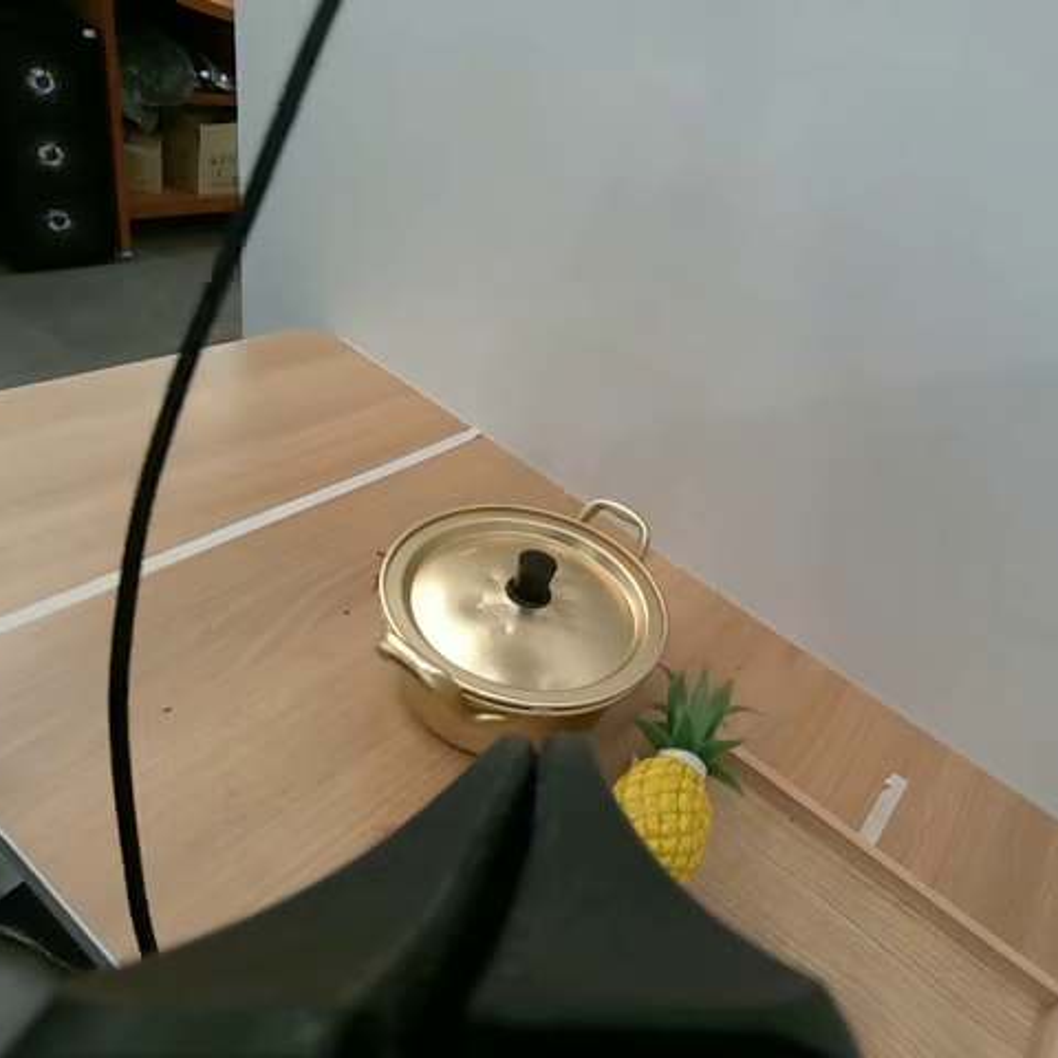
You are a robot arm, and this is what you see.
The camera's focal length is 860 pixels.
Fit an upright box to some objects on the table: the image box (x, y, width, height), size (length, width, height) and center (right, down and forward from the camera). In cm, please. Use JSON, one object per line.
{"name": "gold metal pot", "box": [379, 500, 289, 252], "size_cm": [30.2, 16.6, 9.7], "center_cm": [0.5, 2.5, 56.8]}

